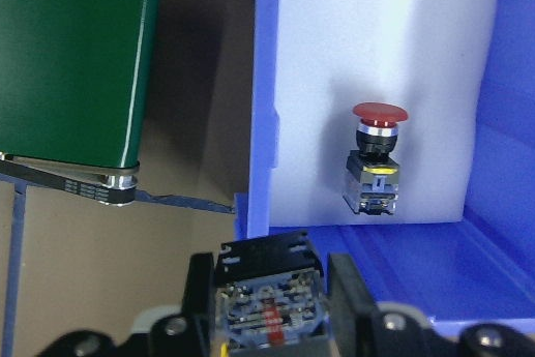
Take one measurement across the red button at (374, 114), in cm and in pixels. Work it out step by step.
Real span ≈ 3.6 cm
Opposite edges: (357, 114), (408, 114)
Span in pixels = 408 - 357 = 51 px
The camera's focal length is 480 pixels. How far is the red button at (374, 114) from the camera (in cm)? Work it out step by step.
Distance from the camera = focal length · real span / span in pixels = 480 · 3.6 / 51 = 33.9 cm
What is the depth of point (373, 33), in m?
0.355
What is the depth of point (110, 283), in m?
0.431
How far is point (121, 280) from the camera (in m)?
0.431
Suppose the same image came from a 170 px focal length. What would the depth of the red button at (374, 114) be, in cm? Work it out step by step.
Distance from the camera = focal length · real span / span in pixels = 170 · 3.6 / 51 = 12.0 cm
